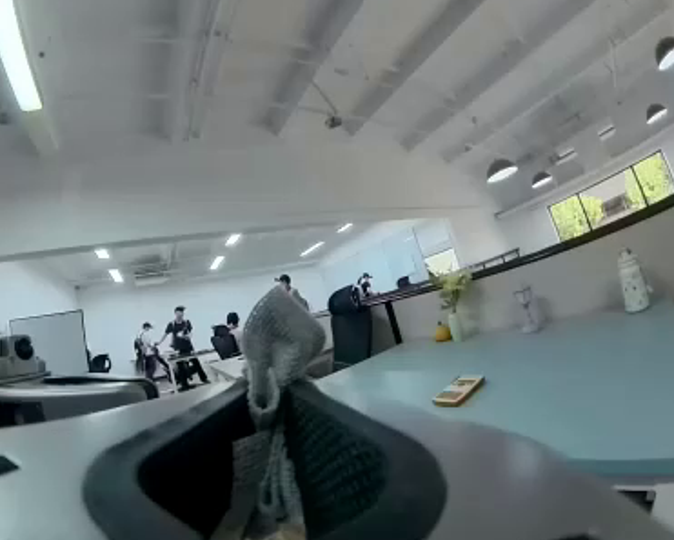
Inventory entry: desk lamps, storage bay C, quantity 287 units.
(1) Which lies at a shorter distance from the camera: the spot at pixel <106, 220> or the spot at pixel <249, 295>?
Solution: the spot at pixel <106, 220>
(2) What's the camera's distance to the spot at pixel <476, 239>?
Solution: around 5.79 metres
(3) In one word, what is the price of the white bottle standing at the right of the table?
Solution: Unknown
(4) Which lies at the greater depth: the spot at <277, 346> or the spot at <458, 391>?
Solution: the spot at <458, 391>
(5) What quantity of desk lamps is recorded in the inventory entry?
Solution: 287 units
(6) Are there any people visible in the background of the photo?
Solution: Yes, several people are visible.
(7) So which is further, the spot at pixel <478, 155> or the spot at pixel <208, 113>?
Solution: the spot at pixel <478, 155>
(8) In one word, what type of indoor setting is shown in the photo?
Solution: Office
